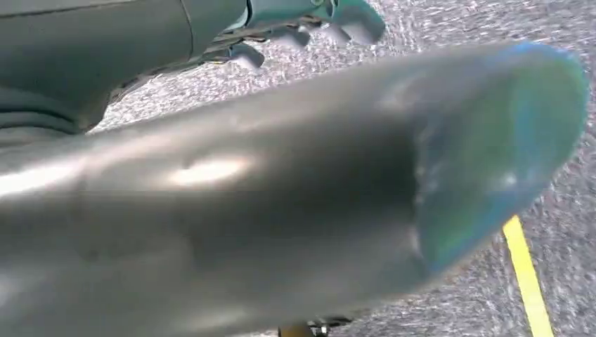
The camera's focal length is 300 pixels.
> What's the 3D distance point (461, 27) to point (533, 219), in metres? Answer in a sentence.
It's about 0.295 m.
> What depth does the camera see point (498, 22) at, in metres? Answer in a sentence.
It's 0.435 m away.
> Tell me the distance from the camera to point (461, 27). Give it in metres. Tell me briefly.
Looks like 0.448 m.
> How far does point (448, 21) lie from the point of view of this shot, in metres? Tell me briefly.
0.454 m or so.
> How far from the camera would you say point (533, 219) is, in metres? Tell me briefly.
Around 0.407 m.
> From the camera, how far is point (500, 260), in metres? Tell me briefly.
0.414 m or so.
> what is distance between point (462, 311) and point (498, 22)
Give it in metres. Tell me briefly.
Estimated: 0.421 m.
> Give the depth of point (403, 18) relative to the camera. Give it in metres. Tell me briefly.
Maybe 0.472 m.
